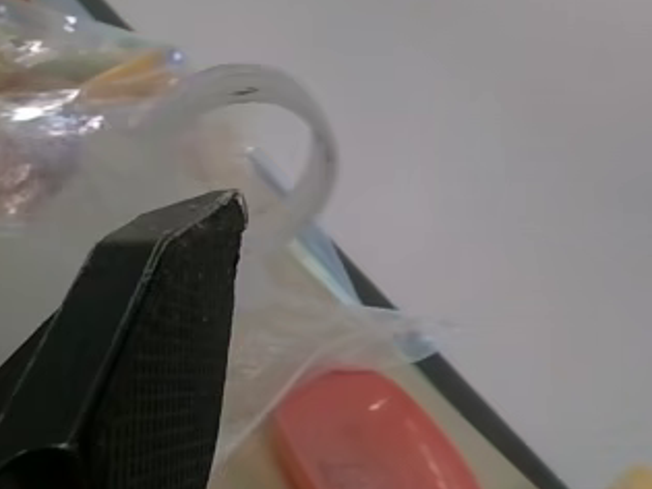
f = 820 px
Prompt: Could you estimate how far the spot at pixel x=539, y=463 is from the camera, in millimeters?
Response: About 653 mm.

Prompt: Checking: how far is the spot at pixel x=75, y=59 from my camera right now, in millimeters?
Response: Its depth is about 566 mm.

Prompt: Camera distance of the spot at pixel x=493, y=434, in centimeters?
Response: I'd say 67.0 cm.

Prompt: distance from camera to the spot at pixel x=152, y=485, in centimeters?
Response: 7.2 cm.

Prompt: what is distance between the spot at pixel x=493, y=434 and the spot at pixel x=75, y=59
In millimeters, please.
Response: Around 429 mm, point to point.

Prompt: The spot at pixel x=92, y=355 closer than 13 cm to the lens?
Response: yes

